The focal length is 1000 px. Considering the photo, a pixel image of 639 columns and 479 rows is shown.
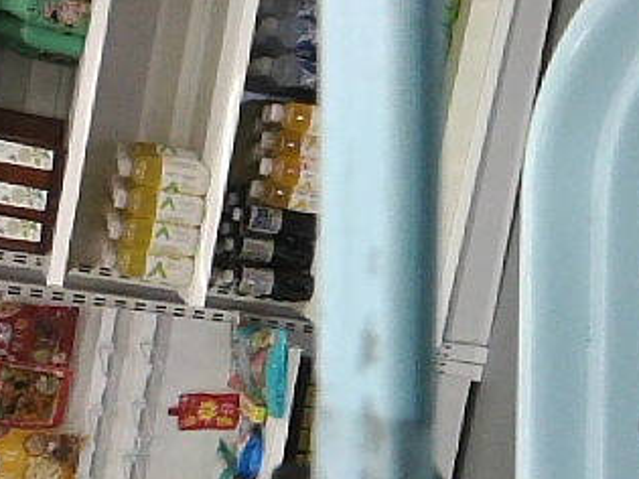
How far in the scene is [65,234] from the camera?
208.4 cm

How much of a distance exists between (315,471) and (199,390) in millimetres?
2497

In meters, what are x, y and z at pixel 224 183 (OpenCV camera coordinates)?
(-0.202, -0.118, 2.155)

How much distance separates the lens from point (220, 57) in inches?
89.07

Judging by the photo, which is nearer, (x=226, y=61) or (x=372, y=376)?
(x=372, y=376)

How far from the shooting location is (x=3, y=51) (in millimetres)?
2238

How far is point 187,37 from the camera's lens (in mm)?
2409

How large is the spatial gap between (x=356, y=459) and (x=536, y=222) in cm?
17.2

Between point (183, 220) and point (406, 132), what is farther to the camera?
point (183, 220)

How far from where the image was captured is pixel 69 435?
2.42 metres

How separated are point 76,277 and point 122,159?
374mm

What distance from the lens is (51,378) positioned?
7.830 ft

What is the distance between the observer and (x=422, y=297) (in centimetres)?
8.9

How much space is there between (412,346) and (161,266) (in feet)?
6.89

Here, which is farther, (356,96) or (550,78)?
(550,78)

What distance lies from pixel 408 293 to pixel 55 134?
2202 millimetres

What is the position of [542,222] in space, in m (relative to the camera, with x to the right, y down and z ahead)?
(0.052, -0.004, 0.231)

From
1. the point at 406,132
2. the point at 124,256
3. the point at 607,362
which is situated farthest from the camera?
the point at 124,256

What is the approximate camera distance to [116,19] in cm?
233.7

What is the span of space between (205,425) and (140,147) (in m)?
0.74

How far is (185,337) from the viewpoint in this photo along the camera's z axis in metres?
2.51

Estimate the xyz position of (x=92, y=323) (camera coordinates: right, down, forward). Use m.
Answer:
(-0.538, 0.201, 2.410)

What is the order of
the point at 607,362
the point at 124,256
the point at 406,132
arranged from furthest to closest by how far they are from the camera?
the point at 124,256 > the point at 607,362 > the point at 406,132
